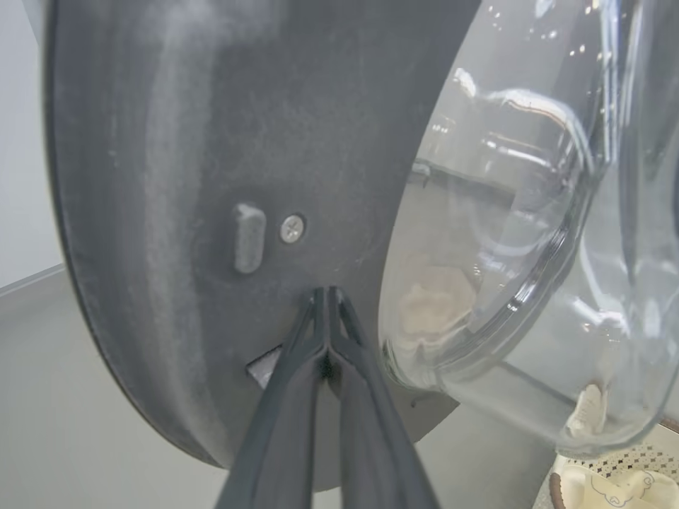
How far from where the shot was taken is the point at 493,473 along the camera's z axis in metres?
0.51

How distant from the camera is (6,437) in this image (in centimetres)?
48.4

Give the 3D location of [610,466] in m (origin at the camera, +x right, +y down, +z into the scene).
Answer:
(0.362, 0.284, 0.467)

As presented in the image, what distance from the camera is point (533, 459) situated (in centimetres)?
52.0

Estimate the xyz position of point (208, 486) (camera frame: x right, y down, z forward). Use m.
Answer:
(-0.177, 0.313, 0.463)

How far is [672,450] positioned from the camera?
1.439 ft

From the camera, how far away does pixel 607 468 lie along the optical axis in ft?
1.53

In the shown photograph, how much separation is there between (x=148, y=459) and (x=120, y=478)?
4.0 cm

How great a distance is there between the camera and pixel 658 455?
1.479 ft

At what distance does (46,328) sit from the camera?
0.64 m

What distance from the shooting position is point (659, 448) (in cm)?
44.9

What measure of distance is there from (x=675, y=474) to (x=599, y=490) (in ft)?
0.33

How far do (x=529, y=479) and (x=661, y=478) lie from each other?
16.2 cm

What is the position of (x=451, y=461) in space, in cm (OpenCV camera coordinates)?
(16.4, 30.3, 51.8)

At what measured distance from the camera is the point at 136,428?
51.3 centimetres
